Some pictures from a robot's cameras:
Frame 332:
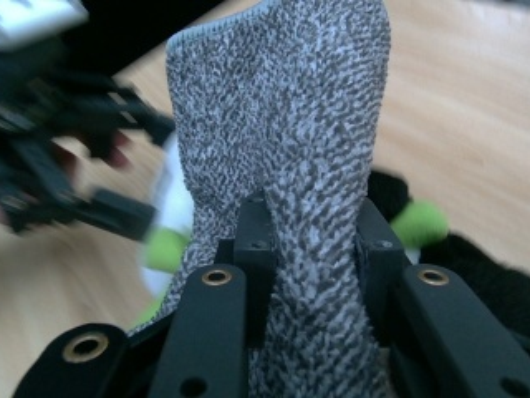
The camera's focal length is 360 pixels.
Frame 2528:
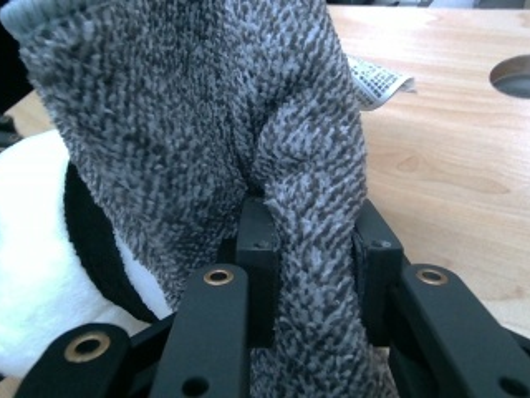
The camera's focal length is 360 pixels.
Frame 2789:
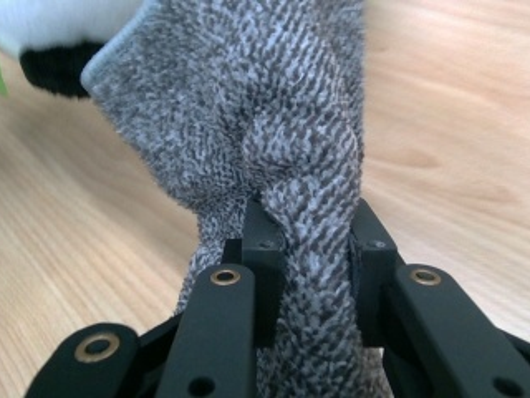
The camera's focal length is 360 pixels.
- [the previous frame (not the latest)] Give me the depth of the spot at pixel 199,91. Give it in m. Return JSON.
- {"answer_m": 0.091}
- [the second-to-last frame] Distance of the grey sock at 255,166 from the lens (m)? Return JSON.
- {"answer_m": 0.092}
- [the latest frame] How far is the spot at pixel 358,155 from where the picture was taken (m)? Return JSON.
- {"answer_m": 0.085}
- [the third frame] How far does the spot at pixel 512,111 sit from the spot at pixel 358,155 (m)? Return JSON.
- {"answer_m": 0.145}
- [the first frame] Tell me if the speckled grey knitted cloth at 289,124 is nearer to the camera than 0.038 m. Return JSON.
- {"answer": false}
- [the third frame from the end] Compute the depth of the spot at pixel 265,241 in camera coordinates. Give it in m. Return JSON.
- {"answer_m": 0.078}
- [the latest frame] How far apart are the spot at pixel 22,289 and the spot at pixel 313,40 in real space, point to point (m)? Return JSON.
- {"answer_m": 0.205}
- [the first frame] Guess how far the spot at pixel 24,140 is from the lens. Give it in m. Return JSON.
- {"answer_m": 0.194}
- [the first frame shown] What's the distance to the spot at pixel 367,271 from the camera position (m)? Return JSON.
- {"answer_m": 0.073}
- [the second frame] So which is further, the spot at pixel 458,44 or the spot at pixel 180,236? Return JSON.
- {"answer": "spot at pixel 458,44"}
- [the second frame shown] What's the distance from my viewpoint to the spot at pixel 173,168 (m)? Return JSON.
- {"answer_m": 0.089}
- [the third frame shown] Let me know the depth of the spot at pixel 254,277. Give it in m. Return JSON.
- {"answer_m": 0.071}
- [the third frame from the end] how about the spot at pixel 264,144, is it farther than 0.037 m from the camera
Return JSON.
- {"answer": true}
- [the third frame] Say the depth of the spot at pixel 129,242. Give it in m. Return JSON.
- {"answer_m": 0.196}
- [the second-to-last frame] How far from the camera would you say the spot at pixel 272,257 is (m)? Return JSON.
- {"answer_m": 0.076}
